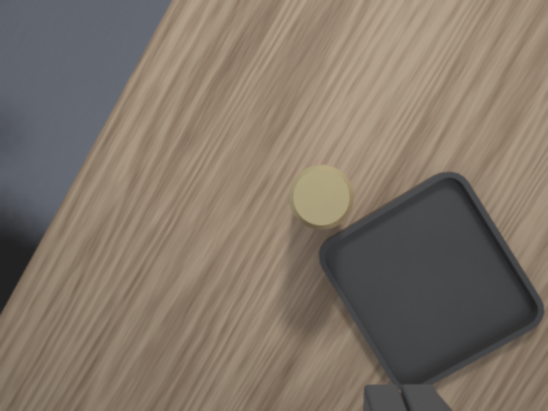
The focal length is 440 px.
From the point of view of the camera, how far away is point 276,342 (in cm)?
50.0

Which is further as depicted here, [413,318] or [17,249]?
[17,249]

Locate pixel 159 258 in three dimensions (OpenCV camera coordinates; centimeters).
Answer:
(-13.1, 6.0, 50.9)

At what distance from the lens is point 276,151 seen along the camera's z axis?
1.620 ft

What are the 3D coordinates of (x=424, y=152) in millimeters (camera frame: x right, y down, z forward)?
(162, -57, 480)

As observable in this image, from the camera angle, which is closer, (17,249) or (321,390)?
(321,390)

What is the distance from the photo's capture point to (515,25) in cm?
46.8

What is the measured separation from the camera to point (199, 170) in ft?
1.647

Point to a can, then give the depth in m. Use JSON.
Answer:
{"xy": [321, 197], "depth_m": 0.358}

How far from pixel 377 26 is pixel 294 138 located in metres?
0.149

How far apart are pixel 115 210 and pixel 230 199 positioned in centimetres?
13.5

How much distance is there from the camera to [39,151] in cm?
61.9

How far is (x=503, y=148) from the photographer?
1.552ft

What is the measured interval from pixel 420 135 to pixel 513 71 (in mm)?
116

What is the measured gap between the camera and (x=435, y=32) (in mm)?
475

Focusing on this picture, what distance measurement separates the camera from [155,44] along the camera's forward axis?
1.647 feet

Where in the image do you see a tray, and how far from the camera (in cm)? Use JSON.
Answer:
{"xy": [431, 282], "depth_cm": 48.1}

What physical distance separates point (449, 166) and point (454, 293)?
5.38 inches

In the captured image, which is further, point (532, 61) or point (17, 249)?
point (17, 249)
